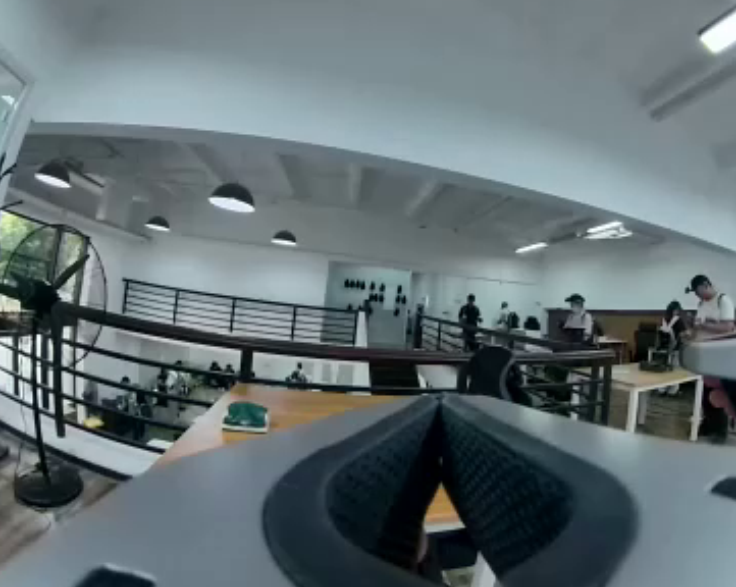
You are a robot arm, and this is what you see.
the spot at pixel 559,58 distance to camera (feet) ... 6.4
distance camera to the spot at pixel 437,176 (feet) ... 6.3
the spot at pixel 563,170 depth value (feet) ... 6.2
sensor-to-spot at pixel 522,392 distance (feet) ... 3.1
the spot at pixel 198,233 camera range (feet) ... 23.2
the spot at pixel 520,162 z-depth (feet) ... 6.1
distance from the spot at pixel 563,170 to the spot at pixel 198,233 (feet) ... 24.9
